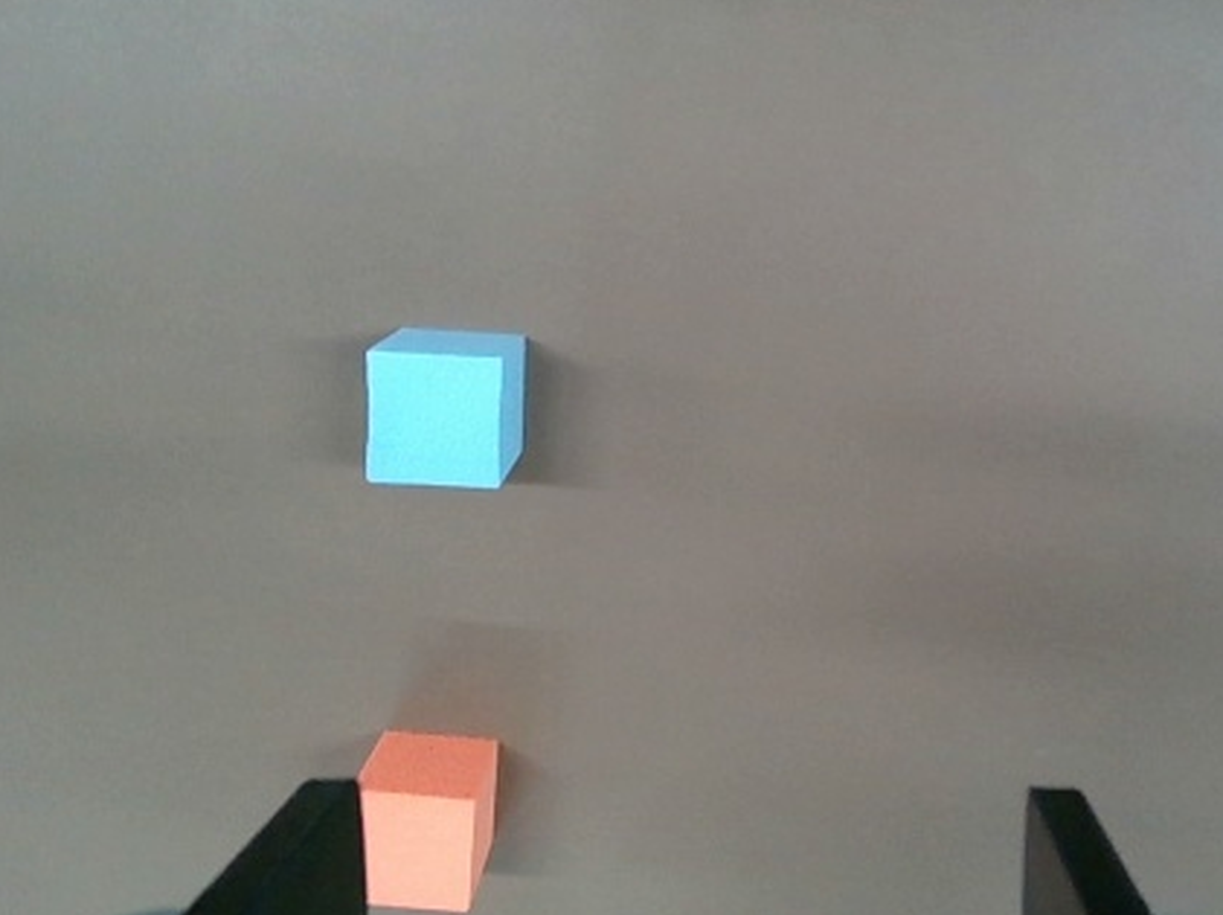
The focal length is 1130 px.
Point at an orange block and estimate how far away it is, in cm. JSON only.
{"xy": [428, 788], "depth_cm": 54.7}
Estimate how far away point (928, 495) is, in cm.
57.8
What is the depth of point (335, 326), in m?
0.541
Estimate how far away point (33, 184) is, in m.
0.518
